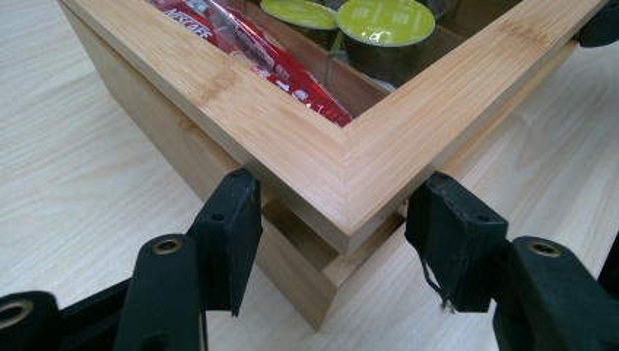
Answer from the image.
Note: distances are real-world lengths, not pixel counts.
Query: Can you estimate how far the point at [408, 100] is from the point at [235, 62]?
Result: 5.6 cm.
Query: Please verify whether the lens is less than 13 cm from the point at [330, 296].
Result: Yes.
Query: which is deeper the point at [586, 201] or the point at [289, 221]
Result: The point at [586, 201].
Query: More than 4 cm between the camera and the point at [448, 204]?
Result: Yes.
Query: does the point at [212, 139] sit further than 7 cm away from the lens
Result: Yes.
